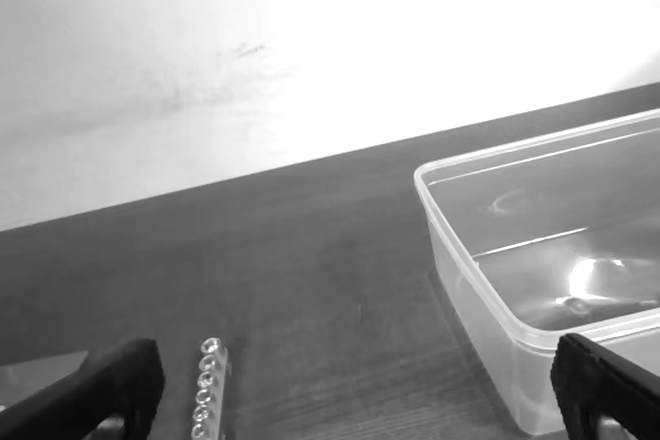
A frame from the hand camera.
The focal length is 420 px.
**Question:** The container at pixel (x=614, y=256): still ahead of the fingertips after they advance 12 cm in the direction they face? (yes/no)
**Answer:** Yes

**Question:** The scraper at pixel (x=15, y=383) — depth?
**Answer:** 33.2 cm

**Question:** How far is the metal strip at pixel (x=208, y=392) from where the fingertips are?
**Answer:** 22.7 cm

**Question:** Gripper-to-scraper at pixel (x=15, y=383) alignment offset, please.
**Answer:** 27.9 cm to the left and 19.9 cm down

